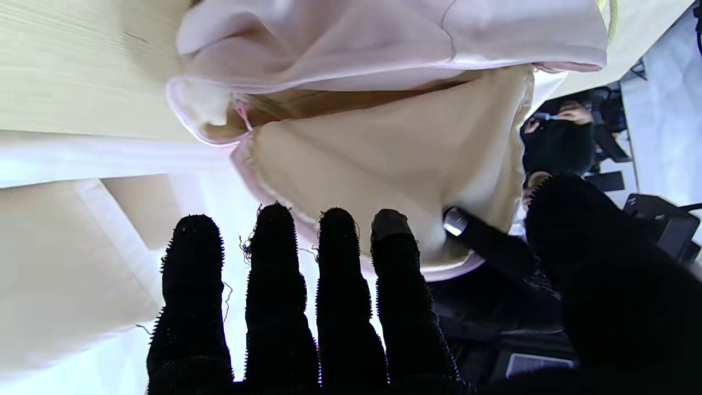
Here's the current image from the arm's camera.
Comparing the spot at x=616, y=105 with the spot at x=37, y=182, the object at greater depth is the spot at x=616, y=105.
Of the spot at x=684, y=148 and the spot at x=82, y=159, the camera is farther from the spot at x=684, y=148.
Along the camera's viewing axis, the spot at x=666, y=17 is 13.8 in out.
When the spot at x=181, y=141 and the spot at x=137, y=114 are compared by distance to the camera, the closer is the spot at x=137, y=114.
